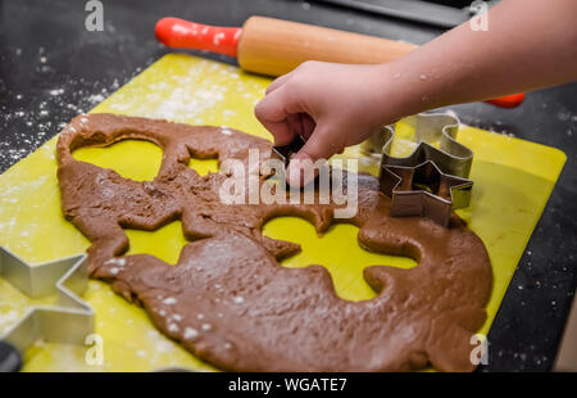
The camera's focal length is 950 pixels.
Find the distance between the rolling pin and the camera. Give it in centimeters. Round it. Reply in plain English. The z-distance from the camera to the rolling pin is 91 centimeters.
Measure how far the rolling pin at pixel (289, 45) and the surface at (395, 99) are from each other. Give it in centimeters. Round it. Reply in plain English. The vector from the rolling pin at pixel (289, 45) to the surface at (395, 99) has a length of 24 centimeters.
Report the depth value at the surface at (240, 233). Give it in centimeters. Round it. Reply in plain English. The camera sees the surface at (240, 233) at a depth of 72 centimeters.
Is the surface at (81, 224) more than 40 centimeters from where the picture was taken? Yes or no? Yes
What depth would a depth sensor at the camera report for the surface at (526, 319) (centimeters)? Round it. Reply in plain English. Looking through the camera, the surface at (526, 319) is about 69 centimeters away.
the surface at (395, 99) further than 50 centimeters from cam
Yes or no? Yes
